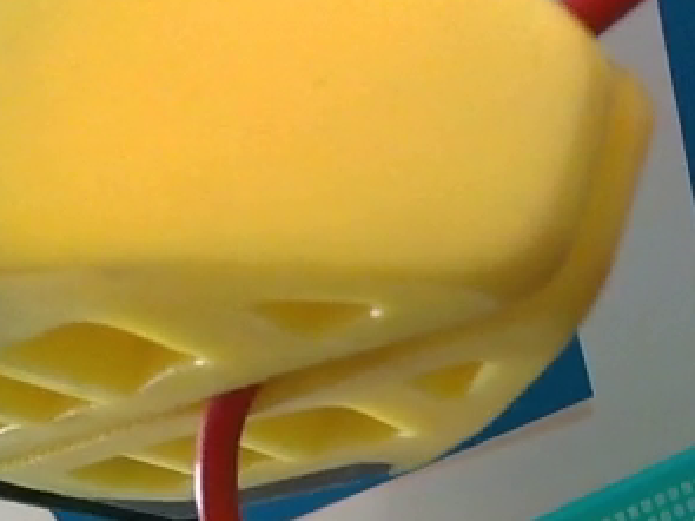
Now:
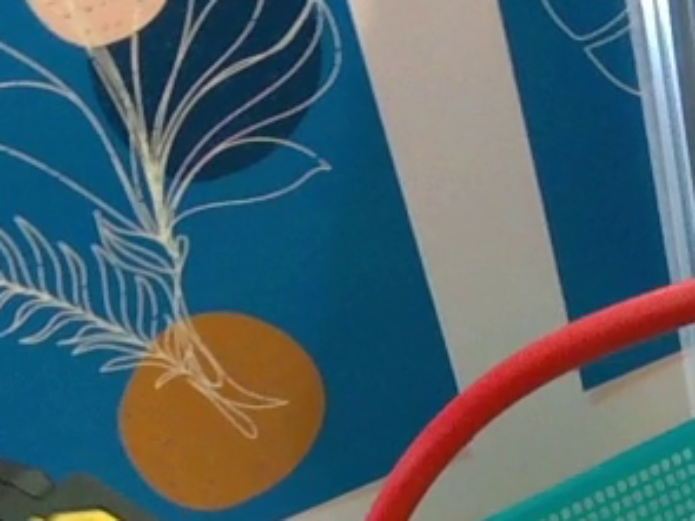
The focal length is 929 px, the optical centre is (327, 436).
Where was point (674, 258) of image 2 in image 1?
out of view
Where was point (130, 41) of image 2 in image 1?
out of view
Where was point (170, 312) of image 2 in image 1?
hidden
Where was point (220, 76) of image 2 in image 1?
out of view
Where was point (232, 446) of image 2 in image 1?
hidden
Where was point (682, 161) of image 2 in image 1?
out of view
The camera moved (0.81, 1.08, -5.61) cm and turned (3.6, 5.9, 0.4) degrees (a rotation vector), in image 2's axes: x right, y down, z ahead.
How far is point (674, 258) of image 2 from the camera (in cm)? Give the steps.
In image 1: out of view, so can't triangulate
Depth by eye ~ 78.0 cm
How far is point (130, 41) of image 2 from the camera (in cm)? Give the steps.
In image 1: out of view, so can't triangulate
Depth by eye ~ 61.8 cm
